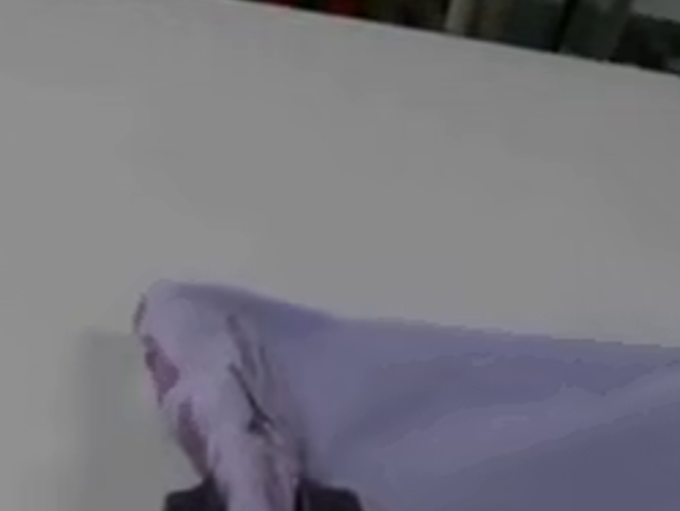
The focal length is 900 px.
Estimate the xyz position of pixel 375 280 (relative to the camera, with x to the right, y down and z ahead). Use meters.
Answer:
(0.012, 0.010, 0.344)

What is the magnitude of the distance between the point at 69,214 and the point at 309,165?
0.386 feet

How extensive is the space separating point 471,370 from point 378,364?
31 millimetres

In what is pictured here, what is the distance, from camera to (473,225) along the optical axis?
1.297 feet

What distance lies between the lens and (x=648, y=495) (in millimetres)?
272

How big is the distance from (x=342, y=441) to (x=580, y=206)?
8.25 inches

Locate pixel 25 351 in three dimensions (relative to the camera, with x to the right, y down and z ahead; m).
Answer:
(-0.096, 0.029, 0.263)

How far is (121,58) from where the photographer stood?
1.477 feet

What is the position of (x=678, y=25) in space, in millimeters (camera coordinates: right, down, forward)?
(468, -320, 1368)

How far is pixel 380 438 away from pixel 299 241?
0.333 ft

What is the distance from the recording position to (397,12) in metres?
1.327

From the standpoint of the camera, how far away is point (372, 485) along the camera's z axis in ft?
0.863

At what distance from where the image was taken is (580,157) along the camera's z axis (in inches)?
18.83

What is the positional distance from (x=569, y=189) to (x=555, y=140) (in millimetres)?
50

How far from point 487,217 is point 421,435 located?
5.82 inches

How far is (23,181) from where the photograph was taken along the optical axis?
0.339 metres

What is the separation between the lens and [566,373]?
30.4cm

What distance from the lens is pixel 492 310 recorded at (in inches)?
13.61
